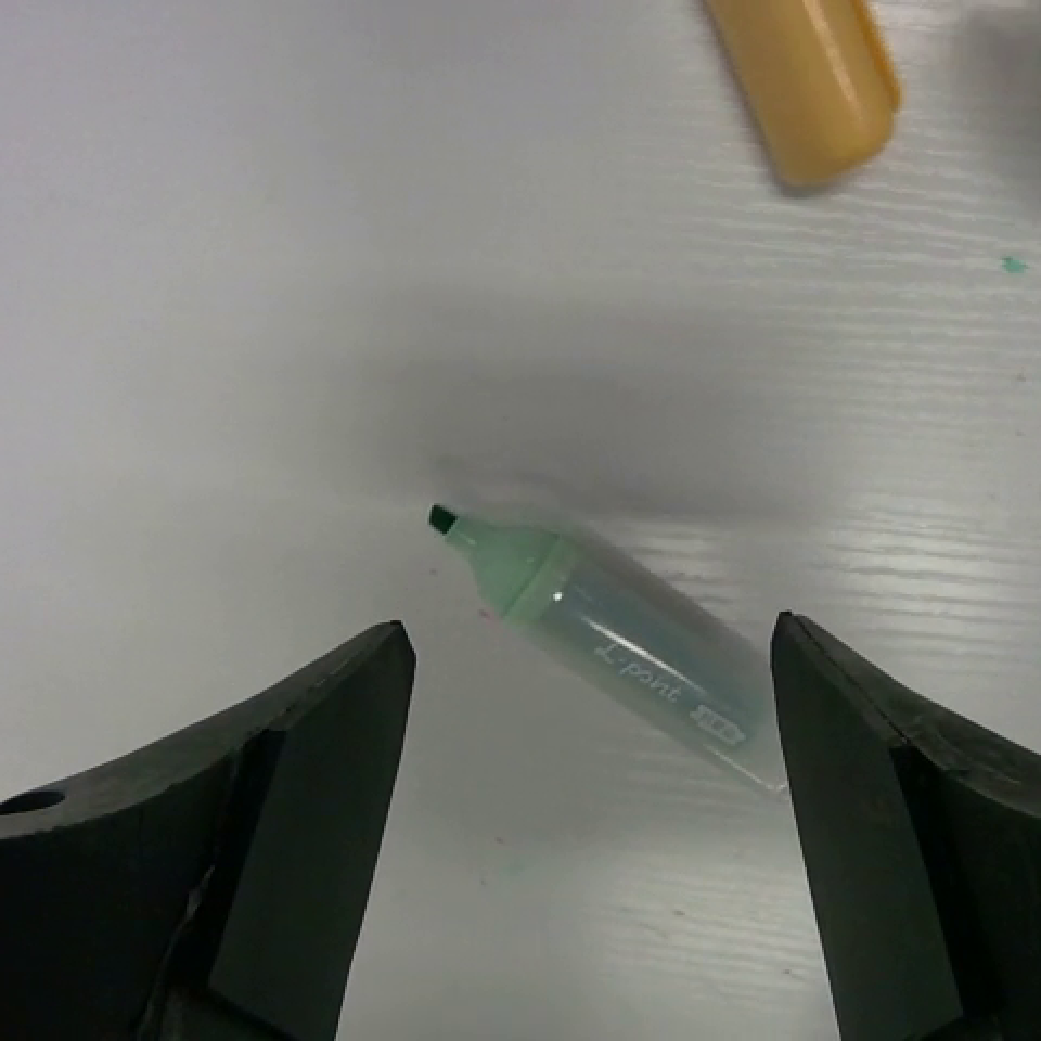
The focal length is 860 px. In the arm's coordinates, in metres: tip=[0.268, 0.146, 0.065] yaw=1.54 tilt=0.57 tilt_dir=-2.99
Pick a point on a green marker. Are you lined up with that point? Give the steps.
Green marker: pixel (617, 643)
Spot straight below the gripper: (617, 560)
Offset right in the image ~ 0.001 m
Offset up in the image ~ -0.018 m
Image right, in the arm's axes = (cos(yaw), sin(yaw)) = (cos(1.54), sin(1.54)) = (0.031, 1.000)
Image up, in the arm's axes = (-sin(yaw), cos(yaw)) = (-1.000, 0.031)
Move = offset right * image right + offset up * image up = 0.001 * (0.031, 1.000) + (-0.018) * (-1.000, 0.031) = (0.018, 0.000) m
Goal = tip + move = (0.268, 0.146) + (0.018, 0.000) = (0.286, 0.146) m
Length of the move = sqrt(0.018**2 + 0.000**2) = 0.018 m
Lined up (within 0.02 m)? 0.018 < 0.02, so yes
